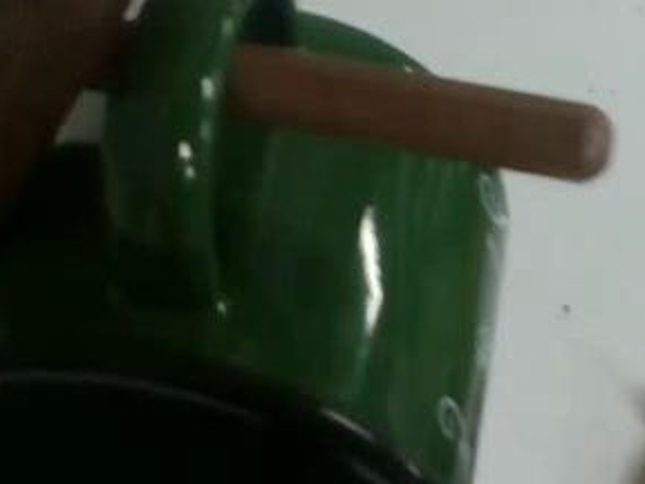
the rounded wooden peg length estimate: 4.6 cm
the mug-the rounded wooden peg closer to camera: The rounded wooden peg
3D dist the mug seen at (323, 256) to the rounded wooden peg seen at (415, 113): 3.2 cm
